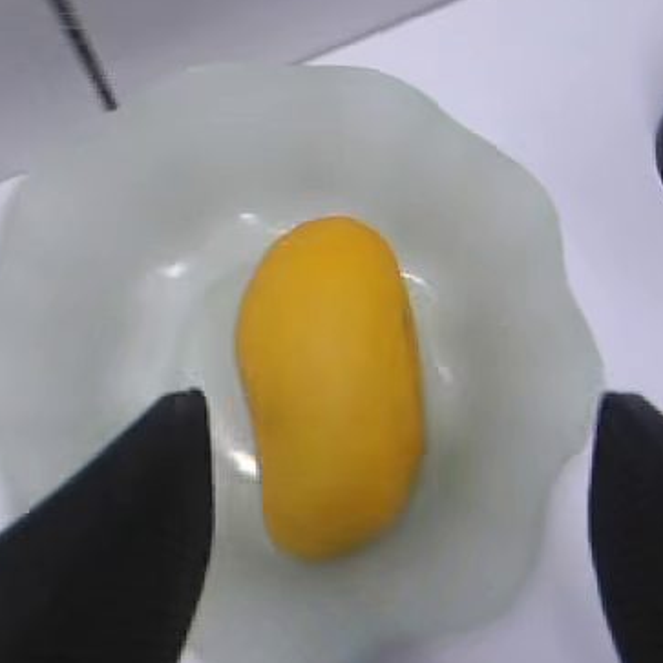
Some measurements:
> Find which of the smooth yellow-orange mango and the wavy pale-green plate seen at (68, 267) is closer to the robot's fingertips.
The smooth yellow-orange mango.
